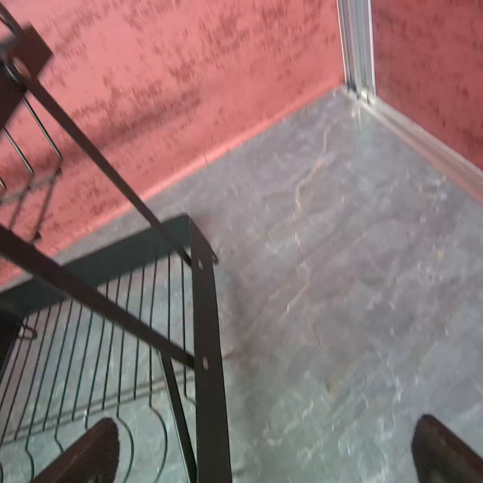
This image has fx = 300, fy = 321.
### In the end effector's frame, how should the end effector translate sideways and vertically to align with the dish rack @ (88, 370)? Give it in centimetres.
19.7 centimetres to the left, 17.5 centimetres down

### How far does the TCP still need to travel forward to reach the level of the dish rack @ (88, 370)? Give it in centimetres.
20.2 centimetres

